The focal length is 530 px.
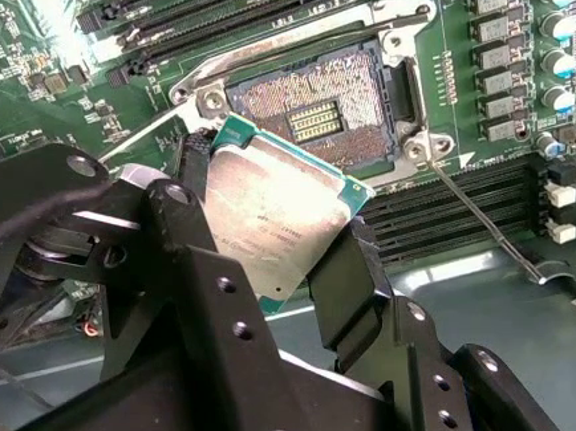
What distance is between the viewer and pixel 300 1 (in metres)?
0.19

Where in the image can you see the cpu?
(274, 208)

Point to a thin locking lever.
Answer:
(493, 226)

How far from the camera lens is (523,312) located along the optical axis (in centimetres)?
23.3

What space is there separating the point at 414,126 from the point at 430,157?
1.5cm

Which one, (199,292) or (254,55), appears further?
(254,55)

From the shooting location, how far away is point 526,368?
0.689 feet

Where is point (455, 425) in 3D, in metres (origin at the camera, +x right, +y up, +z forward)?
(0.028, -0.035, 0.090)

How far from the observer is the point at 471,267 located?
26.0 cm

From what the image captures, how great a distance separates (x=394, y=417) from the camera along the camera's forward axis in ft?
0.31

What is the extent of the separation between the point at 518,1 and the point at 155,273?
167 mm

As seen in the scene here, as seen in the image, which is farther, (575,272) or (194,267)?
(575,272)

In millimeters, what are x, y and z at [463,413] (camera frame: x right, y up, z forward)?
(31, -35, 95)

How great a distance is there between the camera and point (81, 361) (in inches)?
10.92

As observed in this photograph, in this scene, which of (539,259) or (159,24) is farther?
(539,259)

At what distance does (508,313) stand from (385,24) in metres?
0.13

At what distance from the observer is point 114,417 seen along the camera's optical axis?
0.210 feet

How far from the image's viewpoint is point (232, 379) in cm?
7.2

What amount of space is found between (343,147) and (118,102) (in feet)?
0.30
